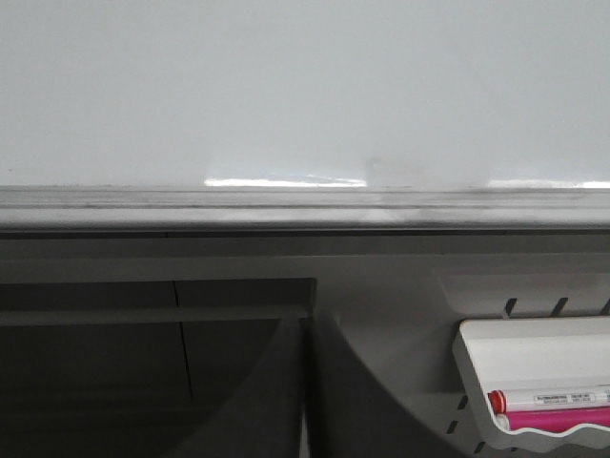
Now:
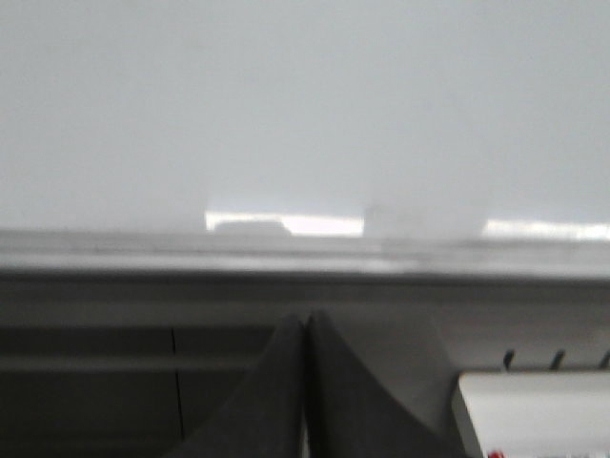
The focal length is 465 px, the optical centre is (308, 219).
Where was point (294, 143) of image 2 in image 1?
[290, 89]
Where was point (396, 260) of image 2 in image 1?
[396, 210]
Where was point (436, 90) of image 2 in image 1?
[440, 27]
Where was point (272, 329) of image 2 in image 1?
[272, 281]
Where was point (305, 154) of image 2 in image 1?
[301, 100]
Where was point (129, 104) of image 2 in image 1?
[112, 49]
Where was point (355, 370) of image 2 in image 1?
on the gripper
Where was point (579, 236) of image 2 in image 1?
[585, 184]
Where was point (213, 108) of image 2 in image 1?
[201, 52]
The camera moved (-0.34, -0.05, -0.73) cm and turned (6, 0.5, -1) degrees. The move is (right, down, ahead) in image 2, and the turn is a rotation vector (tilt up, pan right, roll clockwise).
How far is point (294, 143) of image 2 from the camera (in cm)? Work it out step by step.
Match in image 1: (290, 89)
Lens distortion: small
With the camera's turn undone = (290, 89) rotated by (-6, -0.5, 1) degrees = (288, 140)
Parallax in x = 288 - 294 = -6 px, too small to triangulate
Estimated depth ≈ 24.2 cm
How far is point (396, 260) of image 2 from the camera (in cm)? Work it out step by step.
Match in image 1: (396, 210)
Lens distortion: small
With the camera's turn undone = (396, 210) rotated by (-6, -0.5, 1) degrees = (392, 260)
Parallax in x = 392 - 396 = -4 px, too small to triangulate
Estimated depth ≈ 24.4 cm
